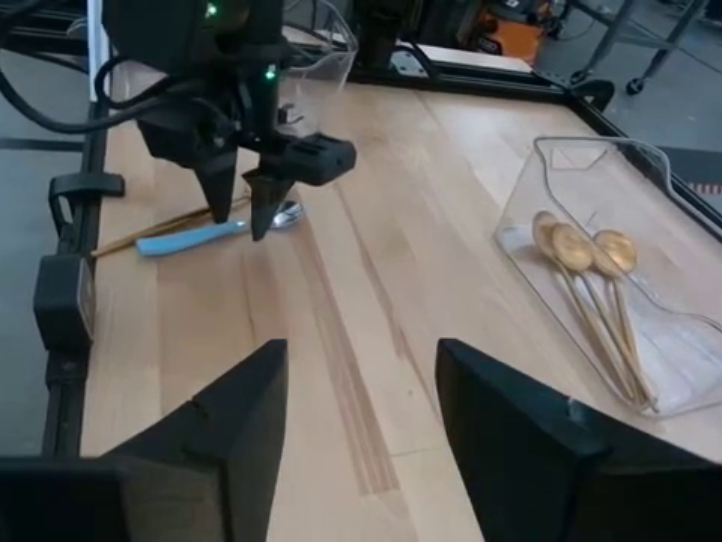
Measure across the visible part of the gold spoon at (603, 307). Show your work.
Physical span ≈ 15.7 cm
Endpoints: (560, 224), (636, 370)
Span in pixels = sqrt((636 - 560)^2 + (370 - 224)^2) = 165 px
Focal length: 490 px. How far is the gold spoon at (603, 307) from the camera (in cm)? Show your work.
Depth = focal length * physical span / span in pixels = 490 * 15.7 / 165 = 46.6 cm
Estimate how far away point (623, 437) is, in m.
0.063
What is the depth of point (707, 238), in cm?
60.3
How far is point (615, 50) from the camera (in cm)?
361.0
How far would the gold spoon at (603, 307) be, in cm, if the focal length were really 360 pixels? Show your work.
Depth = focal length * physical span / span in pixels = 360 * 15.7 / 165 = 34.3 cm
